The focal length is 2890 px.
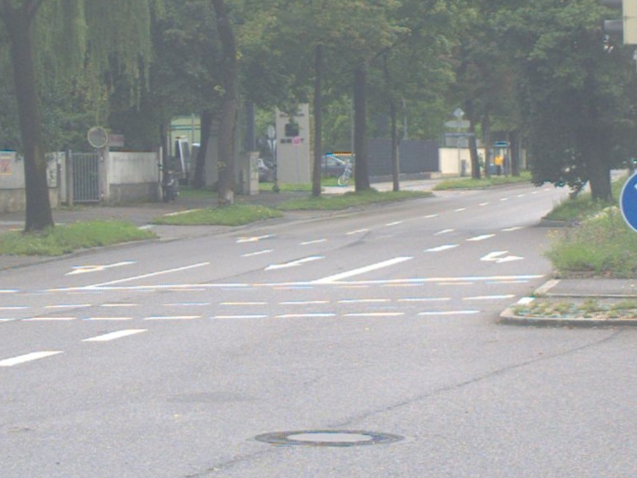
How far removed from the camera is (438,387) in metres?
18.5

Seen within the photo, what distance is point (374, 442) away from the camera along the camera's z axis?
15.1m

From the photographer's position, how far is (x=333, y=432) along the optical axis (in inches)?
615

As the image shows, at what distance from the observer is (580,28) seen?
59.3 meters

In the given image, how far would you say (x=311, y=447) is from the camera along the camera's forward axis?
14.8 metres

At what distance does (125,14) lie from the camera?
76657 mm

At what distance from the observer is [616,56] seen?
59323mm

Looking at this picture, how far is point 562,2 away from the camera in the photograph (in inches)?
2382

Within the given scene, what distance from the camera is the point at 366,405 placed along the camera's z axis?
56.5 feet
